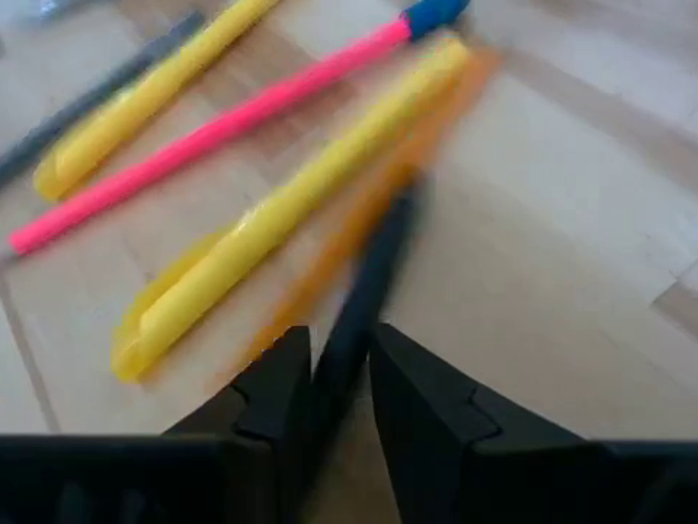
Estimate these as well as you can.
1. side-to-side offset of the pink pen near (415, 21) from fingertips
right by 27 mm
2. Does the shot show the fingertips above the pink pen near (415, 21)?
no
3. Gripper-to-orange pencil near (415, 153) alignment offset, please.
right by 23 mm, up by 40 mm
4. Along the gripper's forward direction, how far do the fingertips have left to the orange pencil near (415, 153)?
roughly 43 mm
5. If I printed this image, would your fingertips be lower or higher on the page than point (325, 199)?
lower
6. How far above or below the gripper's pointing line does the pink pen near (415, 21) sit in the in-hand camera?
up by 78 mm
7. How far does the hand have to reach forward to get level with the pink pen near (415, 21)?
roughly 72 mm
